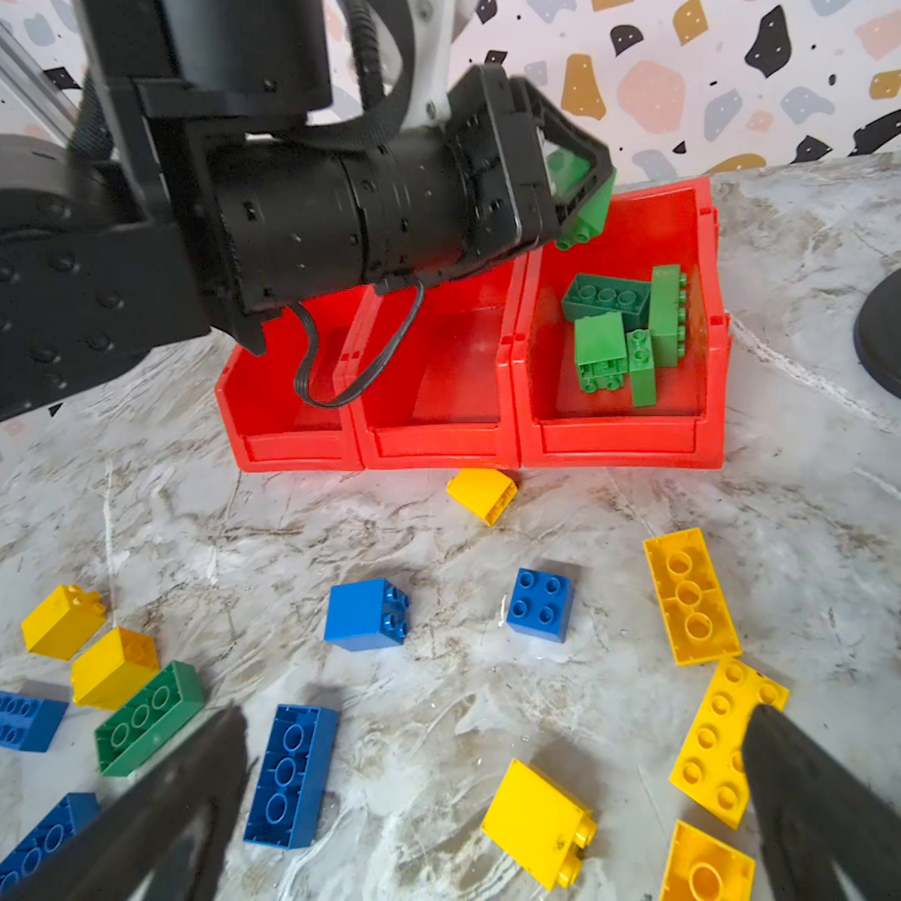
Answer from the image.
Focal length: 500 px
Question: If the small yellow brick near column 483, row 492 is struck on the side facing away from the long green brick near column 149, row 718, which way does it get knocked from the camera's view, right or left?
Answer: Left.

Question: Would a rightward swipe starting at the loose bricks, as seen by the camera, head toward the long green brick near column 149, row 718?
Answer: No.

